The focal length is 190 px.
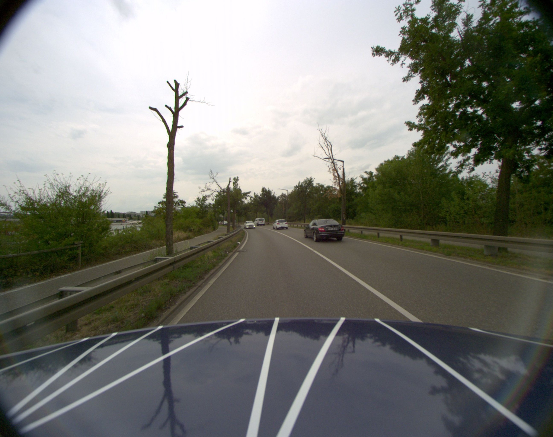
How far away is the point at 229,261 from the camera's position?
8118 mm

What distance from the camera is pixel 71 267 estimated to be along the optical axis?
19.0 ft

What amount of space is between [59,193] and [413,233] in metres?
20.9

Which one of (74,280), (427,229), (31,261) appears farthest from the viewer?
(427,229)

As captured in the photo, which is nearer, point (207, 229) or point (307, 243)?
point (307, 243)

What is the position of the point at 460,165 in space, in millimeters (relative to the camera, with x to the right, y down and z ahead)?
(7193, -2180, 7617)

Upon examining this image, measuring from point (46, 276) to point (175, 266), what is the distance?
379 cm

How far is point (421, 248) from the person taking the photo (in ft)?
32.8

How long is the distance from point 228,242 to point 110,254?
4.98m

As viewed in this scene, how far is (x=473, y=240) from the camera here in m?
12.7

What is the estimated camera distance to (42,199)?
17.1 feet

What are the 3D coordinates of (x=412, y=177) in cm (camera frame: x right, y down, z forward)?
(1229, -390, 1771)

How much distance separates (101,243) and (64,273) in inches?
68.9

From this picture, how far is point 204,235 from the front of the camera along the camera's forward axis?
2035cm

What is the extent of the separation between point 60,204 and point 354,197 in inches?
1549

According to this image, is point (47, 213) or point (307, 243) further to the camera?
point (307, 243)

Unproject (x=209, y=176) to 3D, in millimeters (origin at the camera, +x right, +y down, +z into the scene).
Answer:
(-6345, -4138, 18041)

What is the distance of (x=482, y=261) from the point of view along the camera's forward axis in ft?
22.0

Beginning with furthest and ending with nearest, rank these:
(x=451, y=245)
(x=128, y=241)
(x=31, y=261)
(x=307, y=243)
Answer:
(x=307, y=243)
(x=128, y=241)
(x=451, y=245)
(x=31, y=261)

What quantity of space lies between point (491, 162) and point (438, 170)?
11.0 meters

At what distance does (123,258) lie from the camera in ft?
25.9

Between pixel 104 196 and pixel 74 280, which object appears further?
pixel 104 196

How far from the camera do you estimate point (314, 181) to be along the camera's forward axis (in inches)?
1169
